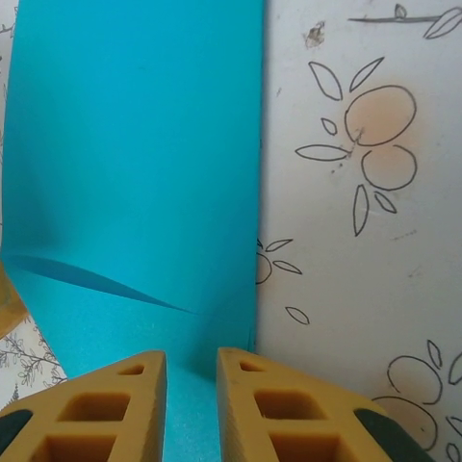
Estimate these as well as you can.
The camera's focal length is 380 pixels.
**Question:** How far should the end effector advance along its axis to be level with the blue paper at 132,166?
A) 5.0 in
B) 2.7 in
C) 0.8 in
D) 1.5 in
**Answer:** D

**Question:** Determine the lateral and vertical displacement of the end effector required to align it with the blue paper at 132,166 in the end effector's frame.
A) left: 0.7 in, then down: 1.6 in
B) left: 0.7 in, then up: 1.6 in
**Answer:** B

